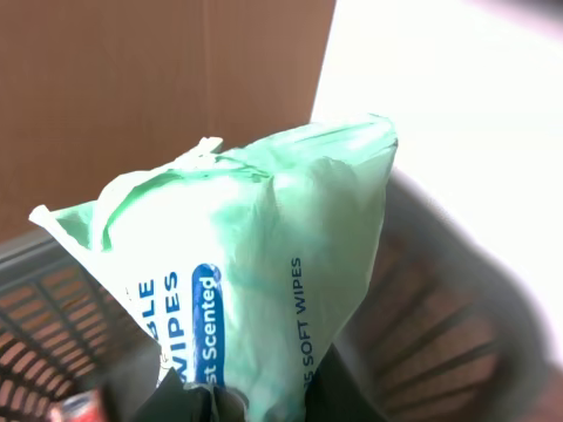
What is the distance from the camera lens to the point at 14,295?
0.964ft

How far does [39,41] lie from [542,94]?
0.493m

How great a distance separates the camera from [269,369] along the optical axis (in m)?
0.065

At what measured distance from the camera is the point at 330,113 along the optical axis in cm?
66.3

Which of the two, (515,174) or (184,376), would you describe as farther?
(515,174)

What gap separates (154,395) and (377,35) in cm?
55.6

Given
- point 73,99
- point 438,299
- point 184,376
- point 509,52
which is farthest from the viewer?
point 509,52

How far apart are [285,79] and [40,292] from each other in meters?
0.430

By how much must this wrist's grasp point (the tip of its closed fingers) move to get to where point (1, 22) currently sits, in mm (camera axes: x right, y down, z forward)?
(-199, -174, 169)

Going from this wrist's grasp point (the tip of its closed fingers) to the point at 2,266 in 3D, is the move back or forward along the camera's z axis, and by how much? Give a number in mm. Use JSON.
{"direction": "forward", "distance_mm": 177}

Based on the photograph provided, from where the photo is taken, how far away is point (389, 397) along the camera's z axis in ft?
1.481

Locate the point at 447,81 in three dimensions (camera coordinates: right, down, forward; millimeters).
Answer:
(206, -162, 492)

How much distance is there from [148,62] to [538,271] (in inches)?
21.80

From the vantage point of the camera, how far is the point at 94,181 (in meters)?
0.418

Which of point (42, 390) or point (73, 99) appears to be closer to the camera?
point (73, 99)

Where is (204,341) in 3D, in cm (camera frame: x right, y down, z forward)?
(-1.3, 2.2, 6.3)

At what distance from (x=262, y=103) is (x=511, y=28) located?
309mm

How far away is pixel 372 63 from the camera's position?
55.4 cm

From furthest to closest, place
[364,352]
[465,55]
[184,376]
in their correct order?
[364,352] > [465,55] > [184,376]

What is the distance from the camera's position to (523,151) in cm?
47.1

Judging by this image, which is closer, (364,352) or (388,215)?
(388,215)

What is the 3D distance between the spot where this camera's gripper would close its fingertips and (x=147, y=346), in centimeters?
43.8

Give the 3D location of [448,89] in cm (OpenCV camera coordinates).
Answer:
(20.9, -15.3, 49.6)

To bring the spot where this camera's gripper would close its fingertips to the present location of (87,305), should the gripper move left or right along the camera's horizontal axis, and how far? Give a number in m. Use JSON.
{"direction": "left", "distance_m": 0.182}

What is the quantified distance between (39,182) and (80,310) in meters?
0.137

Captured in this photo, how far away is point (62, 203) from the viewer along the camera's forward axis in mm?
404

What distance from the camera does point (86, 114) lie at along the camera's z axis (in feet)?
1.189
